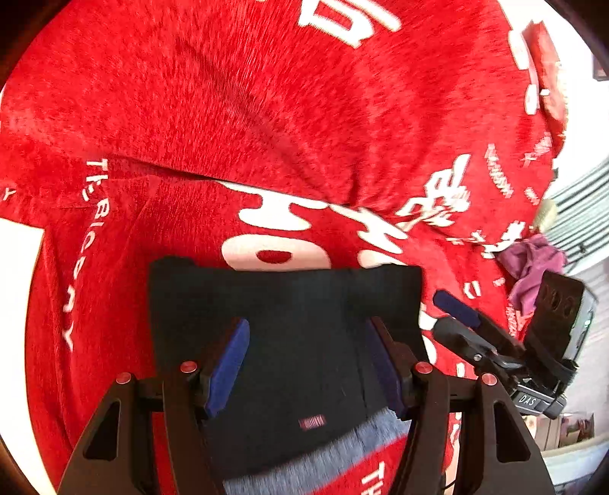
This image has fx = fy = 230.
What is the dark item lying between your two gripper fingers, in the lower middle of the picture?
A piece of black fabric with a grey edge
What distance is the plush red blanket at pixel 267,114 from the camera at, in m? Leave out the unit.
0.195
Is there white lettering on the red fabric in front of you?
Yes, there is.
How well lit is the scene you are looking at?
The scene is brightly lit, with the top right corner area looking washed out.
